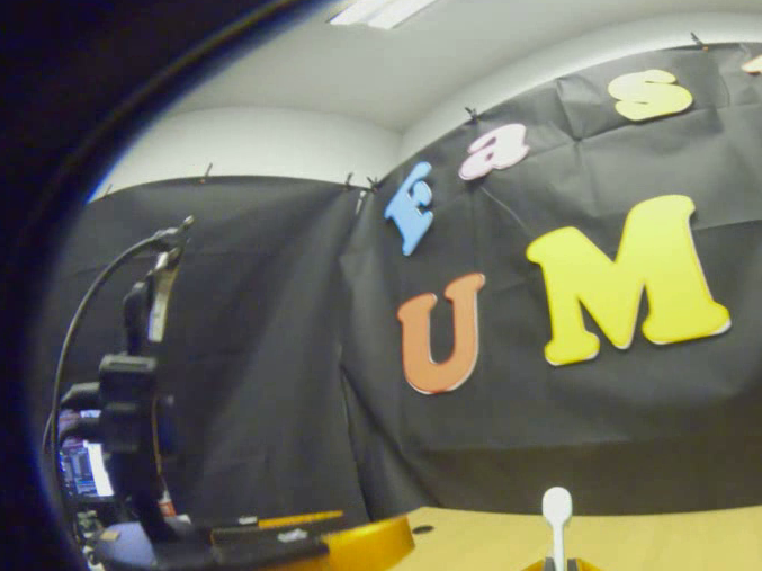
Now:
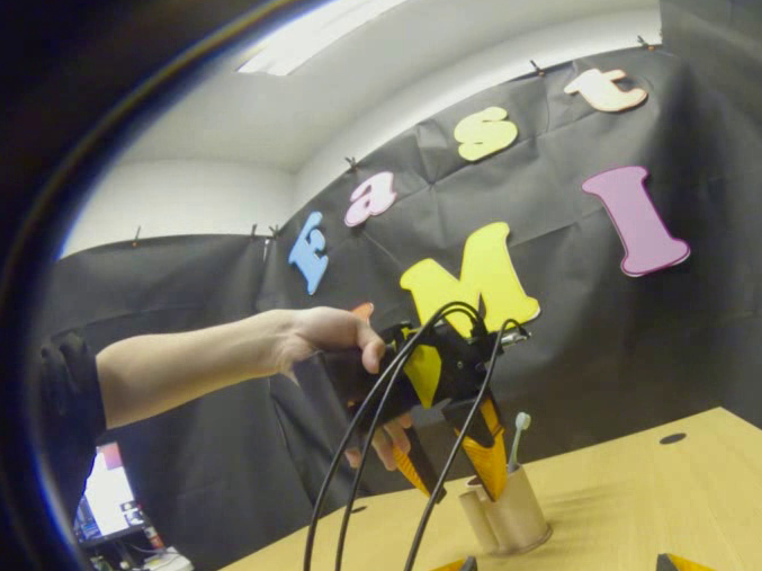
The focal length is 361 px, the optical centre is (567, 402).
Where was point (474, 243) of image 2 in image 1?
[641, 217]
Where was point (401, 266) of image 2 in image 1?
[530, 232]
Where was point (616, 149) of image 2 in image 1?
out of view
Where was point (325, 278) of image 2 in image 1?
[427, 238]
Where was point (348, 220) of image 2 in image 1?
[463, 172]
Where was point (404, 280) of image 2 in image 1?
[533, 251]
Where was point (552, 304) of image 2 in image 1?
[747, 320]
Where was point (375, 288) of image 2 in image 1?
[490, 256]
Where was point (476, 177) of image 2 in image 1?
[640, 139]
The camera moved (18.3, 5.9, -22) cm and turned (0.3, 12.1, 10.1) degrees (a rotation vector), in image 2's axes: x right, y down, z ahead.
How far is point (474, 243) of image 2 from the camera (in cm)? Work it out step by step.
In image 1: (641, 217)
Lens distortion: too large to triangulate
Depth ≈ 83.4 cm
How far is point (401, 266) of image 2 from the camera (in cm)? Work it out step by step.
In image 1: (530, 232)
Lens distortion: too large to triangulate
Depth ≈ 91.0 cm
